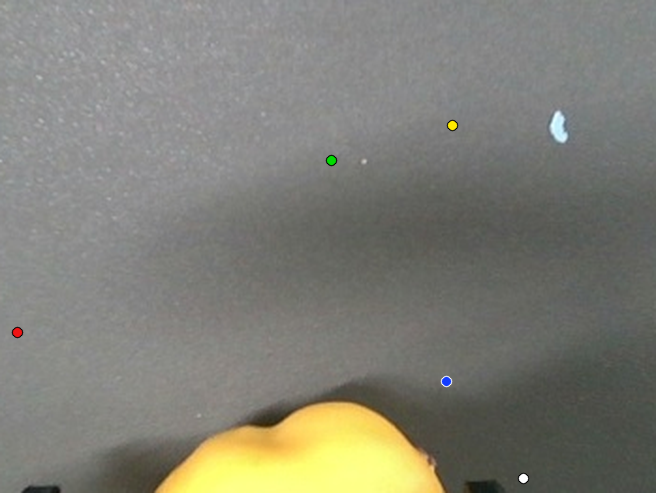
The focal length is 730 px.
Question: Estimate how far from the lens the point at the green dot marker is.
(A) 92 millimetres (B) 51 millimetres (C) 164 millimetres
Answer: C

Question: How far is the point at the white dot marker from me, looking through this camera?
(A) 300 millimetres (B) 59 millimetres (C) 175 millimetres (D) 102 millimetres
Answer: C

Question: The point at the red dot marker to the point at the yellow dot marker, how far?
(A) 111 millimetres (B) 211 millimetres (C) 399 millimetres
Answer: A

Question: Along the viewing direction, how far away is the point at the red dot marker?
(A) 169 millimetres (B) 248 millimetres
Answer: A

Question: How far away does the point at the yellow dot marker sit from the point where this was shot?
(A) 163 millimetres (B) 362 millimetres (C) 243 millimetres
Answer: A

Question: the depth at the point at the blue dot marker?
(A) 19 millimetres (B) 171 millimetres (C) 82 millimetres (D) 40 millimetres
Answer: B

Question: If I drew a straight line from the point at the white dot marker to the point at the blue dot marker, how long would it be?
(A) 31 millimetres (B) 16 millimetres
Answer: A

